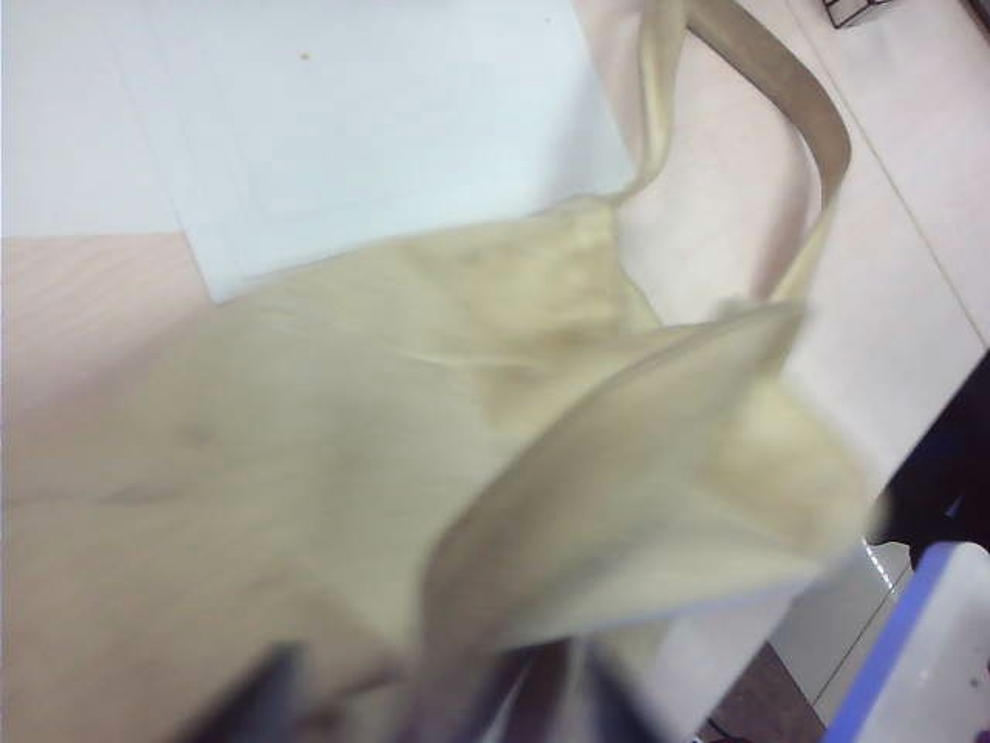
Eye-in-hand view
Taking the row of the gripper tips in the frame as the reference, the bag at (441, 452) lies above it.
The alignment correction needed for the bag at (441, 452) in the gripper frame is 2.2 cm to the left and 10.1 cm down.
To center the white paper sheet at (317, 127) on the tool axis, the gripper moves 8.2 cm to the left and 2.0 cm up.
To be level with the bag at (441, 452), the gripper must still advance 18.8 cm.
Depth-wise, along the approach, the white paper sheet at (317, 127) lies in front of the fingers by 27.7 cm.
